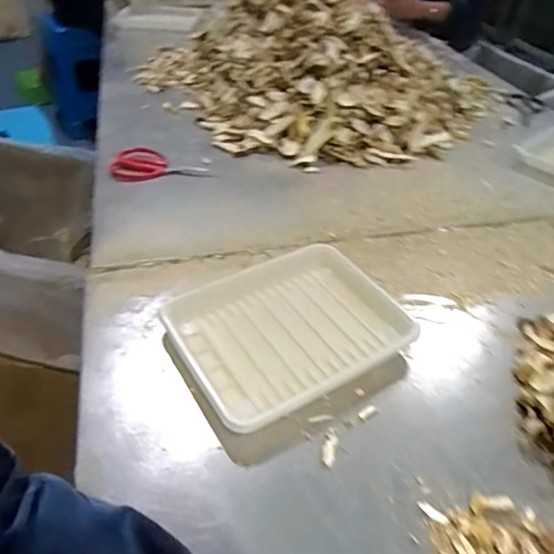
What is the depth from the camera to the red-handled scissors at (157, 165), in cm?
88.7
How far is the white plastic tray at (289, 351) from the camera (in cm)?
58.3
